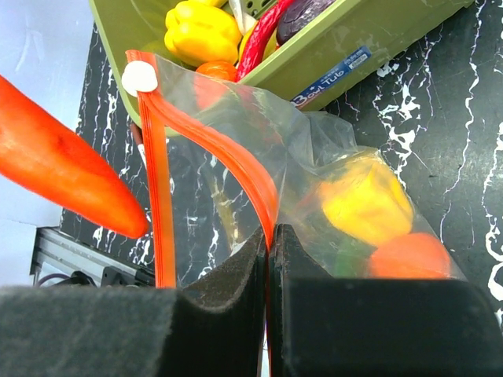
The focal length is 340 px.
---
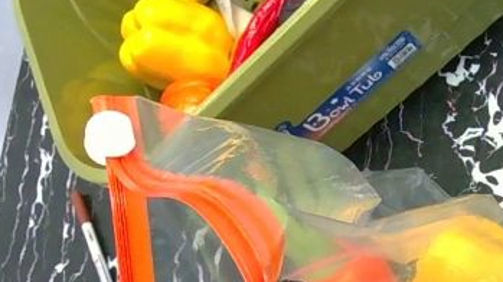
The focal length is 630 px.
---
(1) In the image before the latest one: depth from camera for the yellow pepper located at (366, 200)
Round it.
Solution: Roughly 33 cm.
